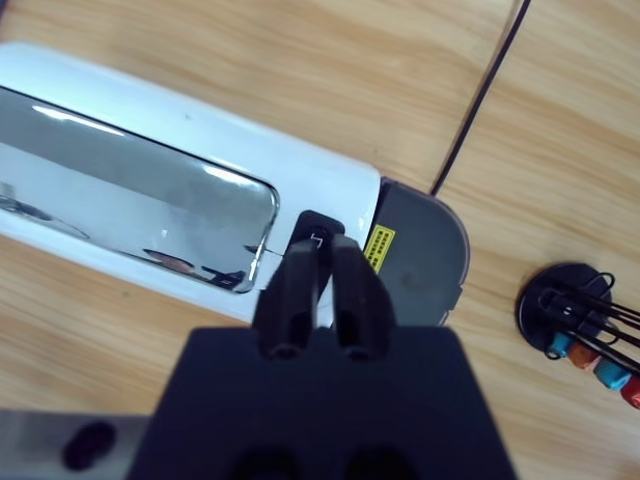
Input: Check whether the surface at column 520, row 290 lies at a greater depth than the small black button at pixel column 315, row 227.
Output: yes
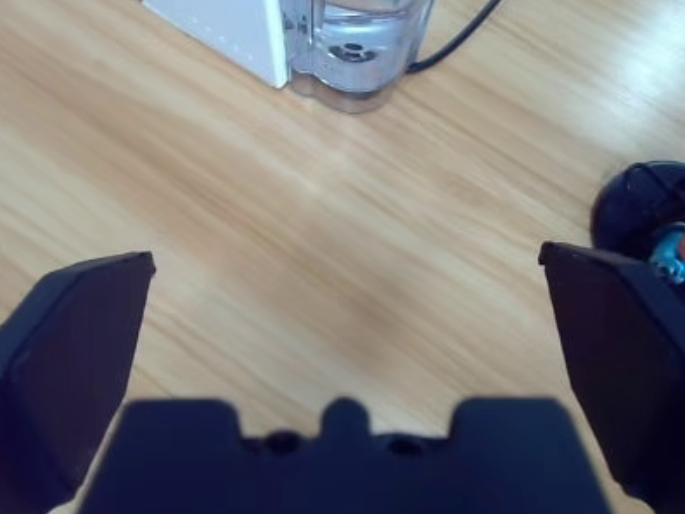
Input: Check whether the surface at column 23, row 466 lies at a greater depth than the surface at column 343, row 151.
Output: no
